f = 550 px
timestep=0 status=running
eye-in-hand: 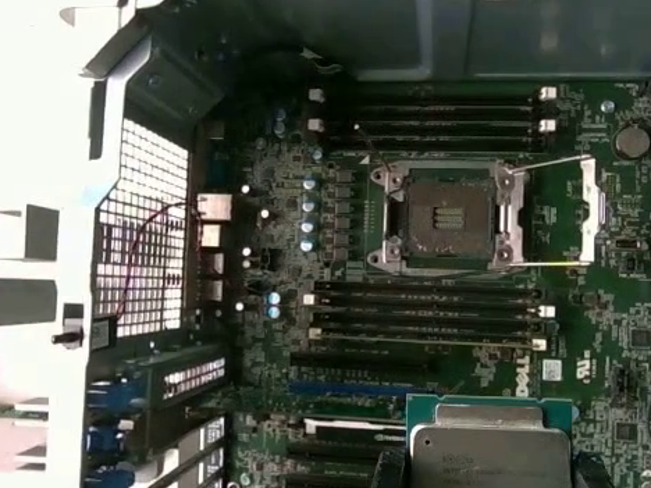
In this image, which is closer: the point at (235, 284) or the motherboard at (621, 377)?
the motherboard at (621, 377)
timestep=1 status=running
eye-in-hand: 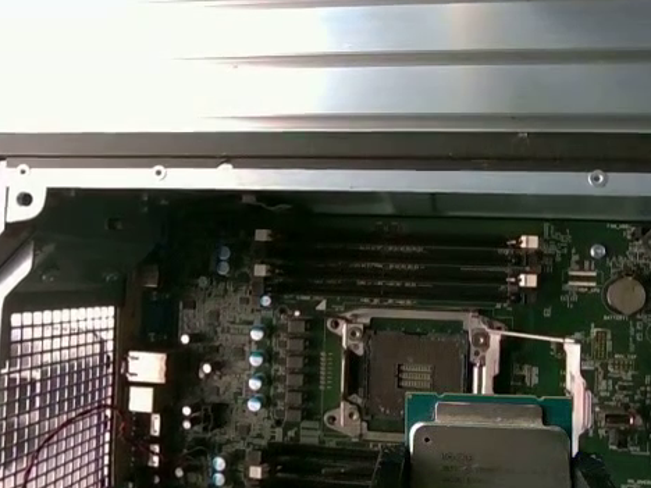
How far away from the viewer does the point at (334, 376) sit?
320 mm
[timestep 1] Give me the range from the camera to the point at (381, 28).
340 mm
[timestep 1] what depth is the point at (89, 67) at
386 mm
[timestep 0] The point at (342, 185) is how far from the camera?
372 mm
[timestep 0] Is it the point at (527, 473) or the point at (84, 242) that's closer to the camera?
the point at (527, 473)
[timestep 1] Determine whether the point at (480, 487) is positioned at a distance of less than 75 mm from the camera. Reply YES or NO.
NO
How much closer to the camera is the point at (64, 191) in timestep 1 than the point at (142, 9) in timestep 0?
44 mm
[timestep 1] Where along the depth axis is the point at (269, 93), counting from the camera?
354 mm
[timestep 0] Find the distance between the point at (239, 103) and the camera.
392 mm
